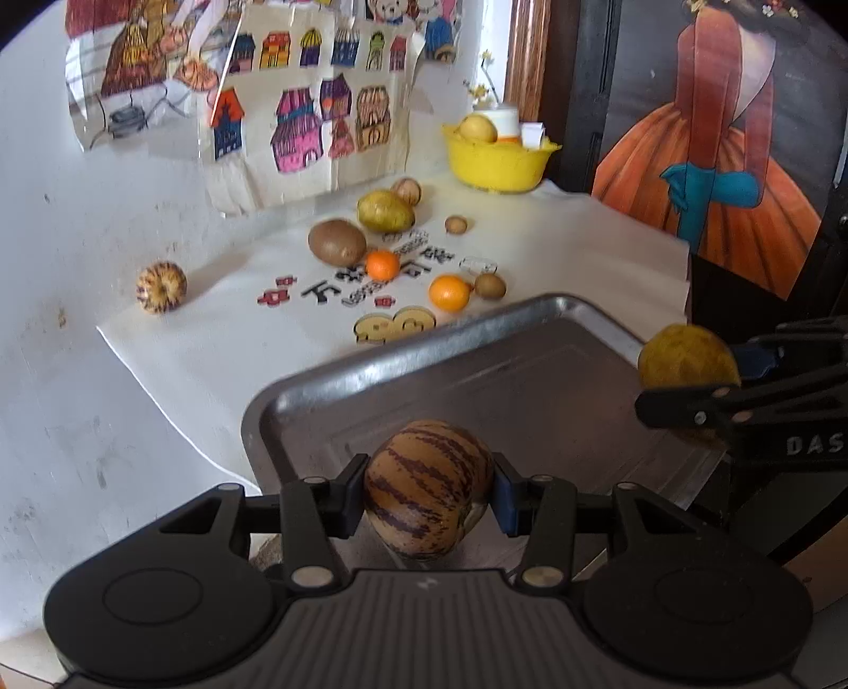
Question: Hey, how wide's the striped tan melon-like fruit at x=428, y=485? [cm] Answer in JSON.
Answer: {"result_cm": 4.7}

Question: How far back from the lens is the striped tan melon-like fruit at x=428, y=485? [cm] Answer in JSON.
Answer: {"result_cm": 11.6}

